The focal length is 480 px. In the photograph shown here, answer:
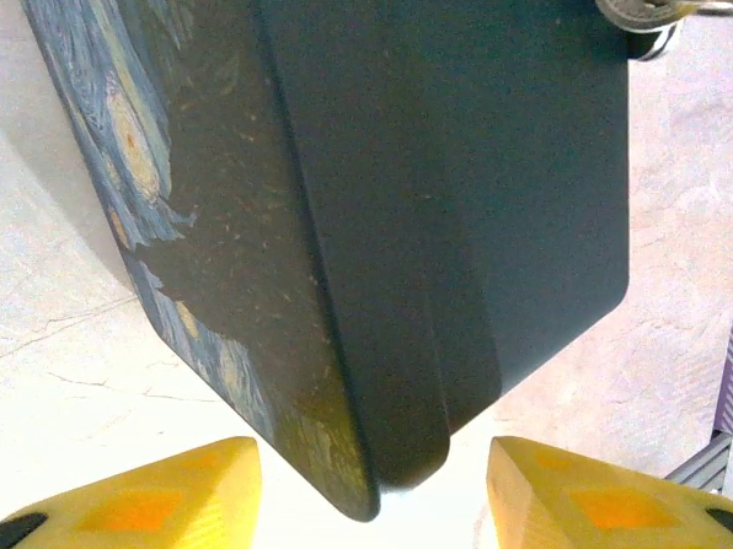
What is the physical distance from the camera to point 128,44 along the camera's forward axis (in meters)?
0.074

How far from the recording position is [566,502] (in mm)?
65

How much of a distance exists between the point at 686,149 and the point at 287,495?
0.389 metres

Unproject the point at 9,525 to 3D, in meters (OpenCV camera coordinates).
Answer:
(-0.046, 0.032, 0.061)

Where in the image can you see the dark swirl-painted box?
[427, 192]

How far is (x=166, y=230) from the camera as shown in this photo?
3.92 inches

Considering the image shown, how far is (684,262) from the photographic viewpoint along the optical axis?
416 mm

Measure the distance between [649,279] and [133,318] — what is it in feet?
1.235

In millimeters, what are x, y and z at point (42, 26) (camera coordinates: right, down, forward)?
(-81, -62, 121)

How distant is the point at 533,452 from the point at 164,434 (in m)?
0.144

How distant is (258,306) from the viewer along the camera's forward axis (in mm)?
73

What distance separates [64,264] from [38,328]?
0.021 meters

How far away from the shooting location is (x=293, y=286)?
60 mm

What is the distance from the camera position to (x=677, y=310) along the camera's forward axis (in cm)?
42.6

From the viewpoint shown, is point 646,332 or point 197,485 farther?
point 646,332

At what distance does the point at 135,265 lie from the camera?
0.146 metres

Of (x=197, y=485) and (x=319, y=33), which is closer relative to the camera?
(x=319, y=33)

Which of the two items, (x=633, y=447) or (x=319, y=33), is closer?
(x=319, y=33)
